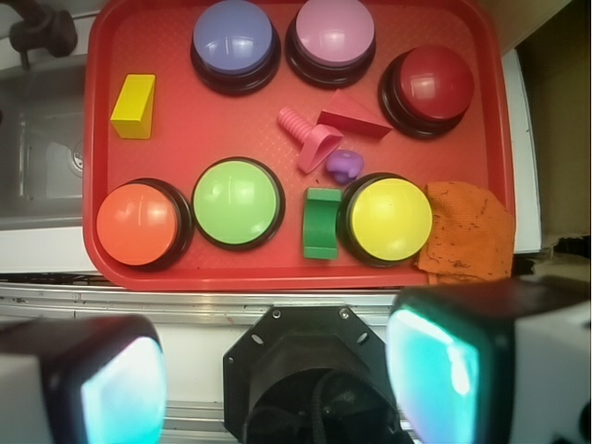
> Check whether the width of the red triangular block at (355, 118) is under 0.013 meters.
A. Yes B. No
B
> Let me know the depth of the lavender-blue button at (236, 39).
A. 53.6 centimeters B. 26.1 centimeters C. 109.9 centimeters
B
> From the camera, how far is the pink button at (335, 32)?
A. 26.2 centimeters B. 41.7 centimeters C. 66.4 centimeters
A
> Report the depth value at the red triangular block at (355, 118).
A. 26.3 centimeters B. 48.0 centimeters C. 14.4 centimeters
A
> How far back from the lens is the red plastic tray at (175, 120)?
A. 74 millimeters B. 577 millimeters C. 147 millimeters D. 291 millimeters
D
